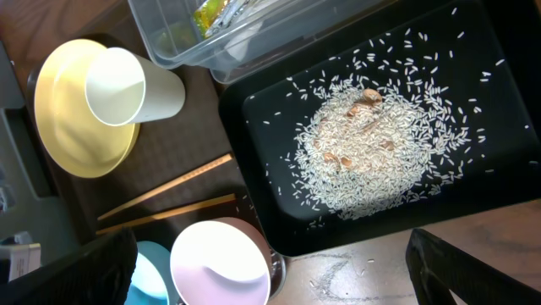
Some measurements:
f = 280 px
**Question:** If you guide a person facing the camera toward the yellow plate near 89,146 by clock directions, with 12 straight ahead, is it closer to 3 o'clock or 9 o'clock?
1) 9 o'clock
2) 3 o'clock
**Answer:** 2

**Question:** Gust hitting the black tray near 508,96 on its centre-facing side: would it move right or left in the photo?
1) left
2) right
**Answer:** 2

